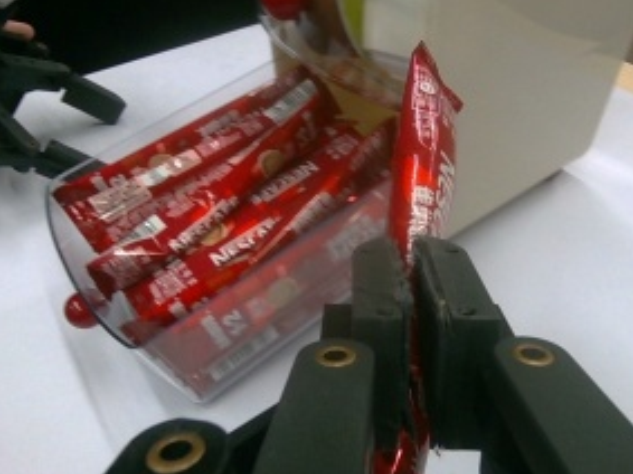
<question>What's the distance from my viewpoint to pixel [376, 135]? Tell me briefly.</question>
<answer>Pixel [376, 135] sits about 0.226m away.</answer>
<question>From where this photo was taken, how far away is the drawer at [88, 282]? Tell me briefly.</question>
<answer>The camera is 0.214m from the drawer at [88, 282].</answer>
<question>Is pixel [430, 405] nearer than 0.2m to the camera or not? True or false?</question>
<answer>True.</answer>
<question>What is the depth value of pixel [486, 3]? Tell me briefly.</question>
<answer>0.172m.</answer>
<question>What's the depth to pixel [97, 396]? Tell me briefly.</question>
<answer>About 0.229m from the camera.</answer>
<question>Estimate depth: pixel [504, 370]. Tell me briefly.</question>
<answer>The camera is 0.067m from pixel [504, 370].</answer>
<question>From where the camera is, is pixel [39, 269] the more distant one compared to pixel [110, 276]? True or false?</question>
<answer>True.</answer>
